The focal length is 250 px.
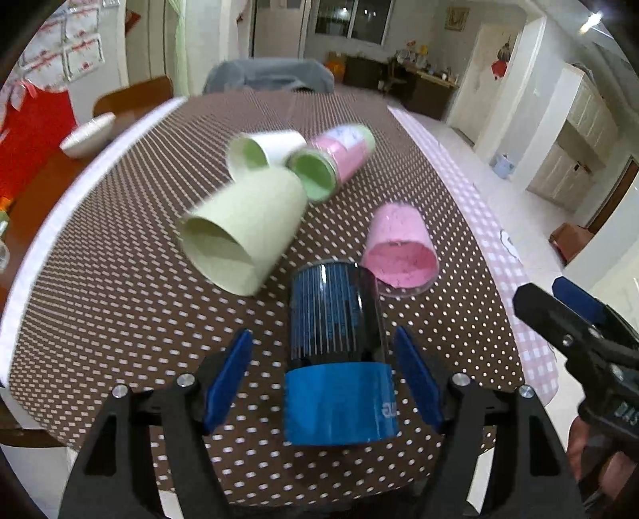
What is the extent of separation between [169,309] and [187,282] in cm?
3.0

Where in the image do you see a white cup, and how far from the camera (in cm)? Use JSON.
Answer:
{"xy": [272, 148], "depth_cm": 23.6}

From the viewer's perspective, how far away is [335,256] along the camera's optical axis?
0.772ft

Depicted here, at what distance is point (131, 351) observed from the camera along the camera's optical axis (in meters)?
0.146

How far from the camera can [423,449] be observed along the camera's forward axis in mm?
136

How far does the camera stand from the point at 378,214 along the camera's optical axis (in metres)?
0.216

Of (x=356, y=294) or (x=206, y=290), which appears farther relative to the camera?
(x=206, y=290)

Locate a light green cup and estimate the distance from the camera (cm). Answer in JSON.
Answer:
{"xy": [244, 228], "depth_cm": 15.5}

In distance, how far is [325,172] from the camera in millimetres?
246

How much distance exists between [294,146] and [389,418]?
279 millimetres

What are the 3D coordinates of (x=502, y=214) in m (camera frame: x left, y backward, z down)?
(-1.650, -1.765, -0.478)

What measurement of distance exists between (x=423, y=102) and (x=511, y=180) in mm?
1778

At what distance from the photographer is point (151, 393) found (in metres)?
0.064

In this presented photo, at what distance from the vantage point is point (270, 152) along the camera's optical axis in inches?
9.15

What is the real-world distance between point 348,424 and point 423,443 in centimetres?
10.5

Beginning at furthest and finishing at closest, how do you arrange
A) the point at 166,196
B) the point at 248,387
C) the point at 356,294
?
the point at 166,196
the point at 248,387
the point at 356,294

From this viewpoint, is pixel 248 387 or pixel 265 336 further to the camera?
pixel 265 336

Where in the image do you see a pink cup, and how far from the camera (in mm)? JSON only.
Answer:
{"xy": [399, 248], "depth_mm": 183}

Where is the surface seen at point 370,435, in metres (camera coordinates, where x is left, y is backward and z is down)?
(-0.021, -0.087, 0.074)

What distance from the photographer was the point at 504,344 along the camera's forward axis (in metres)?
0.196

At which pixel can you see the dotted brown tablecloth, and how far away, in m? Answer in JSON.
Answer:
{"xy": [120, 319], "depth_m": 0.159}

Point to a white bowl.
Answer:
[88,136]
